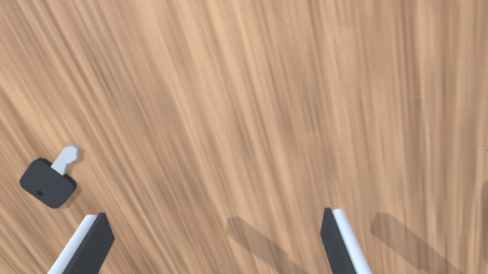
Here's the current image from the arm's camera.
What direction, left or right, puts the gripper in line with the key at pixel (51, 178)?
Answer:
left
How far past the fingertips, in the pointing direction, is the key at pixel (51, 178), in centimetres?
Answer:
4.5
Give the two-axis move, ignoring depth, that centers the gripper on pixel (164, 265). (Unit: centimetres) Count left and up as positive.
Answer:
(+3.9, -7.2)
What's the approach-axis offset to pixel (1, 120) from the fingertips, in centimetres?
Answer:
5.4
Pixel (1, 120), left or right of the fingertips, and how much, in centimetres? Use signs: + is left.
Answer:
+10.8
